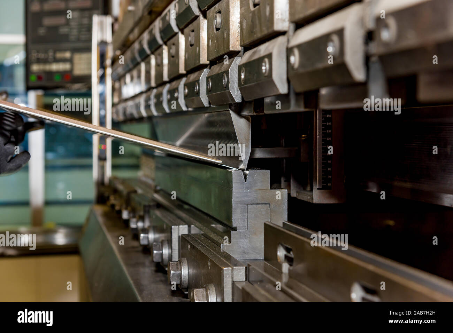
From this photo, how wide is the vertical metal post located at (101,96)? about 0.2 ft
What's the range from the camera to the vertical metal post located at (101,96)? about 7.4 ft
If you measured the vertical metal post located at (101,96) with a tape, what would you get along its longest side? about 1.6 ft
